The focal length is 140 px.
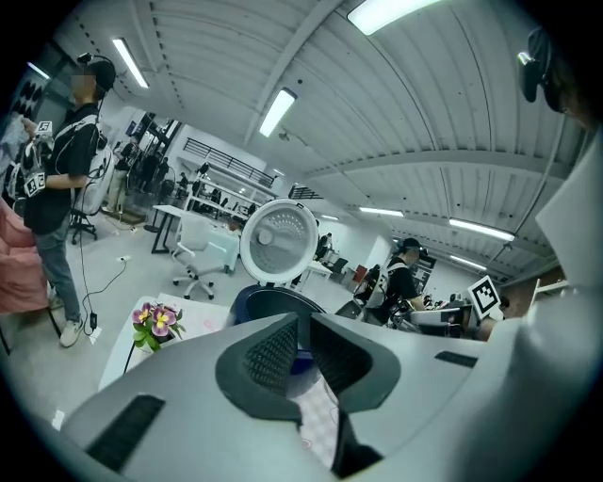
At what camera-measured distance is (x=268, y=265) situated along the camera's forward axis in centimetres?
43.6

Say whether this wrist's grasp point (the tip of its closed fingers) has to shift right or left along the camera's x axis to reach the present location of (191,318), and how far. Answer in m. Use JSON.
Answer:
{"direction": "left", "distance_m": 0.368}

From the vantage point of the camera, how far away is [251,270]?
0.391 meters

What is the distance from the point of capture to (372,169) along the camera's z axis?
2.189 m

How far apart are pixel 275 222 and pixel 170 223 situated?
2.624m

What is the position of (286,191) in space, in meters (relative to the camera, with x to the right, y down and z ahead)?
(-0.394, -1.518, 3.891)

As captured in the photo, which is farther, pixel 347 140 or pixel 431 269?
pixel 431 269

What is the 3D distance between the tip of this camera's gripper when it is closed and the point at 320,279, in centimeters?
294.0

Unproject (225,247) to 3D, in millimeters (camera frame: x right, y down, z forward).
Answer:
(-1225, 34, 2177)

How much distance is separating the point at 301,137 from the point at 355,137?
110.1 centimetres

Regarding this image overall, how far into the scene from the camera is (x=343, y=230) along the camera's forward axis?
15.862ft

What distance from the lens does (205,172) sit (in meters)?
2.489

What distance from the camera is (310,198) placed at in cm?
462.8

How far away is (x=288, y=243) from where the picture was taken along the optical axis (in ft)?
1.519

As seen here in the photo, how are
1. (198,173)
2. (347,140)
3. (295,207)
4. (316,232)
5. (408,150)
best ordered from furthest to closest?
(198,173)
(347,140)
(408,150)
(316,232)
(295,207)

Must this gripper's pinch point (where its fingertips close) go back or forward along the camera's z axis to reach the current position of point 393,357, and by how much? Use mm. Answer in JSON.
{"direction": "back", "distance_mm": 61}

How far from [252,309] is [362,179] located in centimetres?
343.3

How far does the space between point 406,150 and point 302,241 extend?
2300mm

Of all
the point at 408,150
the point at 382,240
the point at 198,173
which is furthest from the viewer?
the point at 382,240

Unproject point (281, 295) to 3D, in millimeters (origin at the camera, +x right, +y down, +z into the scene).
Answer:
(-62, 159, 437)

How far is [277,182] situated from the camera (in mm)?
4054

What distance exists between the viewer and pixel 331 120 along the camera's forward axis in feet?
5.527

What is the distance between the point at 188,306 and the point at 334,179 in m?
3.647

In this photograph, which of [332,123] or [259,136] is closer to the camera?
[332,123]

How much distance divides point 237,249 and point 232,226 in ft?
1.678

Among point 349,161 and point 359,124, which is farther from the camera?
point 349,161

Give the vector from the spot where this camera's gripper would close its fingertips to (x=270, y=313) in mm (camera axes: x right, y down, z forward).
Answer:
(-102, 161, 310)
